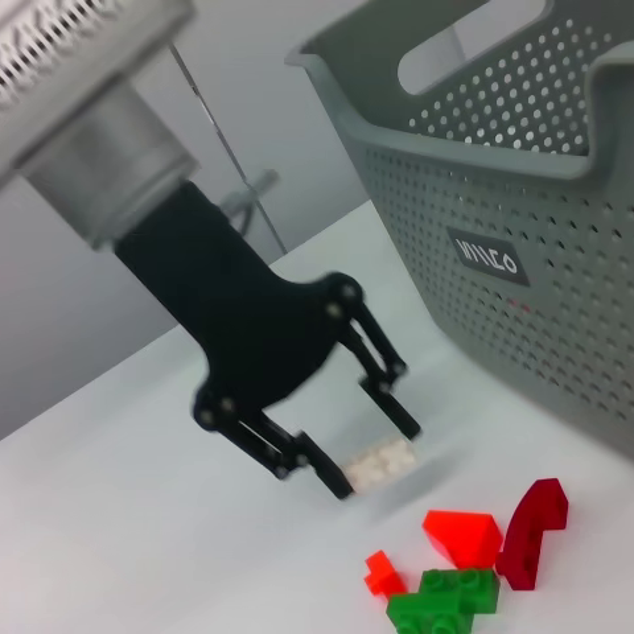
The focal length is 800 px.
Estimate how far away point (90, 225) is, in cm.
31.1
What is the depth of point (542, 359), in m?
0.362
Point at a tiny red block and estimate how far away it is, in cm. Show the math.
Pixel: (382, 580)
Edges: (369, 559), (393, 595)
Size in pixels = sqrt((393 - 369)^2 + (595 - 559)^2) = 43 px
True size ≈ 1.9 cm
Depth = focal length * true size / size in pixels = 800 * 1.9 / 43 = 35.3 cm
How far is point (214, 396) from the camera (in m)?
0.350
